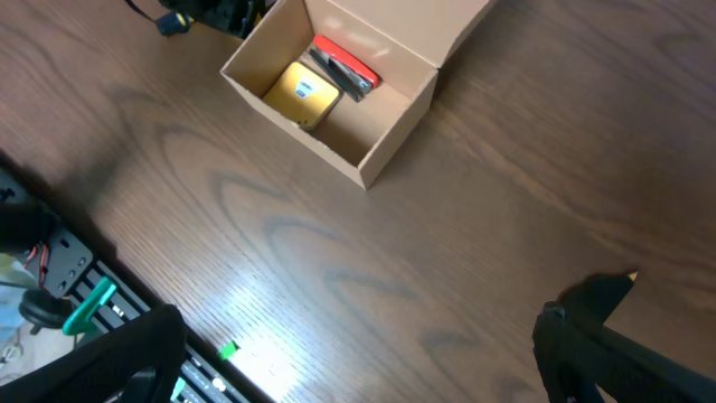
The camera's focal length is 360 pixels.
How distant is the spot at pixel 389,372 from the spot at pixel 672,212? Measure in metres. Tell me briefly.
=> Somewhere around 0.374 m.
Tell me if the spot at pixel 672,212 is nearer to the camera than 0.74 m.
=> Yes
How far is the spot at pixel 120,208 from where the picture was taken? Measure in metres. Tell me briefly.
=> Close to 0.483 m.
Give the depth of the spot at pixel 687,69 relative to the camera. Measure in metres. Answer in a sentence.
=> I'd estimate 0.440 m.
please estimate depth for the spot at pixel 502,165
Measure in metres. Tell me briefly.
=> Somewhere near 0.443 m.
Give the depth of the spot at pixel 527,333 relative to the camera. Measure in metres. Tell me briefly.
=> Looks like 0.408 m.
